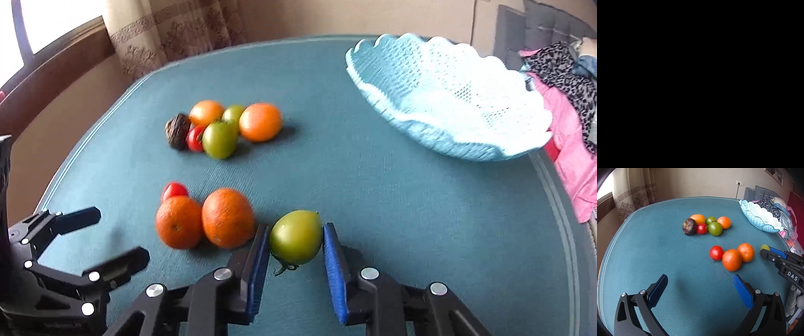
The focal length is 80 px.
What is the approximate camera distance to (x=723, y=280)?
0.414 ft

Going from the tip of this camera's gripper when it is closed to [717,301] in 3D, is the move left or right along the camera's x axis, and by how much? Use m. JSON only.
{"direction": "right", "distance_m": 0.028}

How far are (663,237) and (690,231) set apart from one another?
72 millimetres

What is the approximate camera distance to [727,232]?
0.675 feet

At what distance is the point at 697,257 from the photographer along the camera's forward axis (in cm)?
15.3

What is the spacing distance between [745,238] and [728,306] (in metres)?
0.18

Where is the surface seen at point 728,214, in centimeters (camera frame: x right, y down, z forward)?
(11.2, -14.9, 27.2)

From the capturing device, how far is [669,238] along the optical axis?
0.594 feet

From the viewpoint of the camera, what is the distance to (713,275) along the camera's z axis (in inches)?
5.20

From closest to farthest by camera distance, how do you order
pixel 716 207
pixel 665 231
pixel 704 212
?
1. pixel 665 231
2. pixel 704 212
3. pixel 716 207

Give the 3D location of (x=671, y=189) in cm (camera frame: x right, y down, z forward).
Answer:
(-46.2, -105.6, 95.6)

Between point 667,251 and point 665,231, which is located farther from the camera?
point 665,231

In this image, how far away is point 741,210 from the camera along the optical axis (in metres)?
0.32

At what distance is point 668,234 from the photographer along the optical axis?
19.1cm

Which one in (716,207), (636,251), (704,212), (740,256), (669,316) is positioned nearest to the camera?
(669,316)

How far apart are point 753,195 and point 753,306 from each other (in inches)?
76.13

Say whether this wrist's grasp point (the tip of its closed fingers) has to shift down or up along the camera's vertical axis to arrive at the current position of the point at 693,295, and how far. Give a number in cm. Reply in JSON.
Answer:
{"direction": "down", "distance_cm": 3.1}

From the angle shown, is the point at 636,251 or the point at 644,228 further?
the point at 644,228

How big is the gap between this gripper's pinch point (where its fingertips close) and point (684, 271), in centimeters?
2.6

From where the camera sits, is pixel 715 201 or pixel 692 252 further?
pixel 715 201

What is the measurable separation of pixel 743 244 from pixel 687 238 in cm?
12.4

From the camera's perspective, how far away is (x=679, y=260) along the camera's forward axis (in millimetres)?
148

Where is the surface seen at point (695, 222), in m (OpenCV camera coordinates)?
(-0.009, -0.071, 0.175)

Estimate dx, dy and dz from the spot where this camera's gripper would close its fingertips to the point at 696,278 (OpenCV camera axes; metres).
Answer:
(-0.004, 0.008, -0.002)

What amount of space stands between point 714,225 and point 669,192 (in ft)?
4.48

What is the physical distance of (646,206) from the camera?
1.209ft

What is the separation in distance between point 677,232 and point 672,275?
0.11 meters
